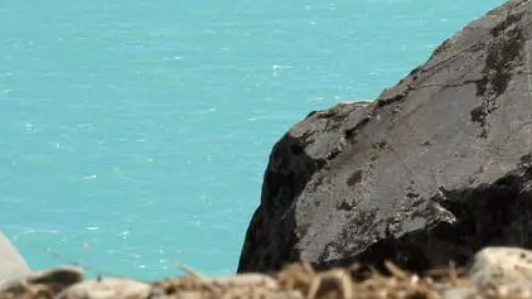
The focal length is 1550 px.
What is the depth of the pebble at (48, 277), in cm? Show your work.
Endpoints: (1, 289), (84, 277)
Actual span ≈ 23.3 cm
Span in the image = √((84 − 1)² + (289 − 277)²) = 84 px
Depth = focal length × actual span ÷ span in the image = 1550 × 23.3 ÷ 84 = 429.9 cm
